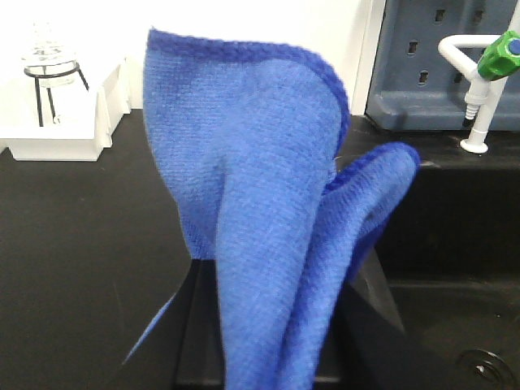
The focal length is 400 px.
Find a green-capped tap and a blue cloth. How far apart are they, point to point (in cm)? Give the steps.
Green-capped tap: pixel (487, 81), depth ≈ 47.4 cm
Blue cloth: pixel (268, 220), depth ≈ 8.7 cm
Offset in the image plane ≈ 29.2 cm
Depth offset = 47.4 − 8.7 = 38.7 cm
Straight-line distance = √(offset in the image plane² + depth offset²) = √(29.2² + 38.7²) = 48.5 cm
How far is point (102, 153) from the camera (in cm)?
65.3
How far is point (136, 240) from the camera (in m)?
0.490
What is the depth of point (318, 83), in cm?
9.7
